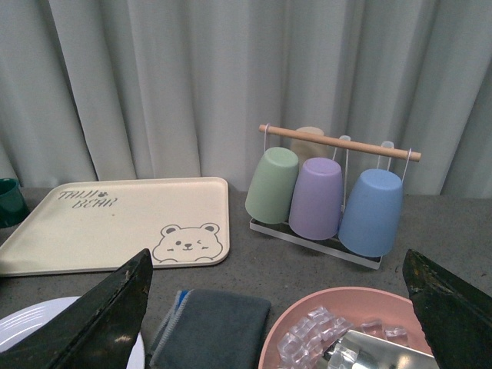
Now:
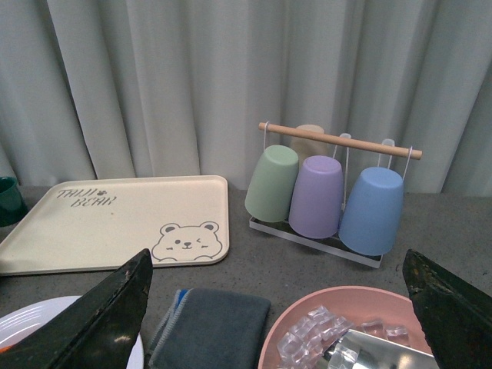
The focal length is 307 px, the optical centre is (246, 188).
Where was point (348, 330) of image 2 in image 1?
[348, 331]
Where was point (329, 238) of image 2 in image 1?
[329, 240]
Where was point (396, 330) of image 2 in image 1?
[395, 331]
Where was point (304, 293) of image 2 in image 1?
[303, 294]
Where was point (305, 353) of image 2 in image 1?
[305, 353]
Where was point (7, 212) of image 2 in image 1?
[8, 213]
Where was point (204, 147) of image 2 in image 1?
[204, 148]
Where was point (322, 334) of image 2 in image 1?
[322, 334]
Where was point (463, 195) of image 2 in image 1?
[463, 197]
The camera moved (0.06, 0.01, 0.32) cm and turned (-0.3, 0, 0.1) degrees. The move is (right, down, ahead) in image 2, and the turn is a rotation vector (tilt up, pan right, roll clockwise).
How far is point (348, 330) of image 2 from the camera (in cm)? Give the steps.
Match in image 1: (348, 331)
Lens distortion: small
With the camera's turn undone = (348, 331) rotated by (0.3, 0, -0.1) degrees = (348, 329)
Parallax in y = 329 - 330 = -1 px, too small to triangulate
Estimated depth ~ 29.7 cm
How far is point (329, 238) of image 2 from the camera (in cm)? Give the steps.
Match in image 1: (329, 240)
Lens distortion: small
With the camera's turn undone = (329, 240) rotated by (0.3, 0, -0.1) degrees = (329, 238)
Parallax in x = 329 - 329 = 0 px, too small to triangulate
Estimated depth ~ 49.7 cm
